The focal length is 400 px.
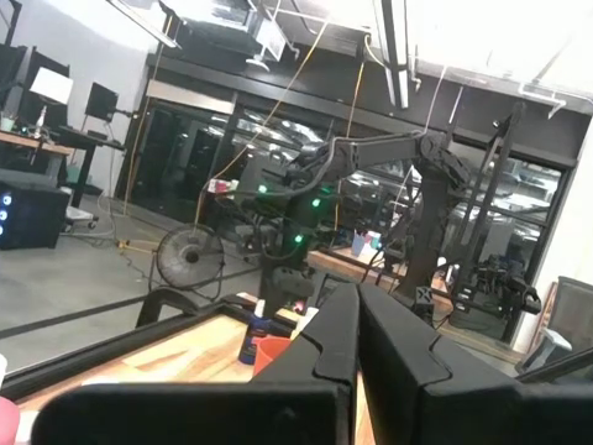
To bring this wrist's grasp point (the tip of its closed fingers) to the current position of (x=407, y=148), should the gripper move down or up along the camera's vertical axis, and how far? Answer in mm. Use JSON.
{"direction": "up", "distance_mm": 141}

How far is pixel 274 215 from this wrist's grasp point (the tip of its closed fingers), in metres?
0.468

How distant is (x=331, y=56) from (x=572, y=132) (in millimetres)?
2644

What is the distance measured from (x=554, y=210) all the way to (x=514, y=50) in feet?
5.412

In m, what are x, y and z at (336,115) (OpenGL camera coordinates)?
(0.461, 1.199, -4.492)

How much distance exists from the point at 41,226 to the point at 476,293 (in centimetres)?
339.5

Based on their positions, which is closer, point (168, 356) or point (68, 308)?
point (168, 356)

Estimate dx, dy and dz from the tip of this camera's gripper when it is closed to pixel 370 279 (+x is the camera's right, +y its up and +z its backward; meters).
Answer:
(0.343, -0.260, -1.822)

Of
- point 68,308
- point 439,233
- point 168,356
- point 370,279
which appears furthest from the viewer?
point 68,308

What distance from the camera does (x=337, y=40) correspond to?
432.6cm

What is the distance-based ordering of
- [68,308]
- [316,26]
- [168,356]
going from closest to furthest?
[168,356], [68,308], [316,26]

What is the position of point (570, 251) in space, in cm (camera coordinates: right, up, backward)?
(259.8, -27.6, -357.9)

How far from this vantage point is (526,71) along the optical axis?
136.32 inches

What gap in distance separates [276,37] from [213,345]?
4425 mm

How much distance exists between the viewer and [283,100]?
4.663 m

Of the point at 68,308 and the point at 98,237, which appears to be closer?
the point at 68,308

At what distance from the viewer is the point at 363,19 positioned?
3776mm

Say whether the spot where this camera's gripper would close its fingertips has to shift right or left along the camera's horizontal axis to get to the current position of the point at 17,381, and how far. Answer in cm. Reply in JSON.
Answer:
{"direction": "left", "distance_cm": 29.1}

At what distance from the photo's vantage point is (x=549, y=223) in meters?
3.837

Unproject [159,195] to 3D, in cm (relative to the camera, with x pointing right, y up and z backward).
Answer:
(-165.7, 32.3, -504.6)

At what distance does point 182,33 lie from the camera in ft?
16.252

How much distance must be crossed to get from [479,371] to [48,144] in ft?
13.020

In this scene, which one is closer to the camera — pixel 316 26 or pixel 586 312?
pixel 586 312

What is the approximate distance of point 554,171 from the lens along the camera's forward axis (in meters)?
3.824

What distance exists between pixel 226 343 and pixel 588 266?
3908mm

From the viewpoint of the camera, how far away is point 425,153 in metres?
0.657

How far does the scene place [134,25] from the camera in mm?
4667
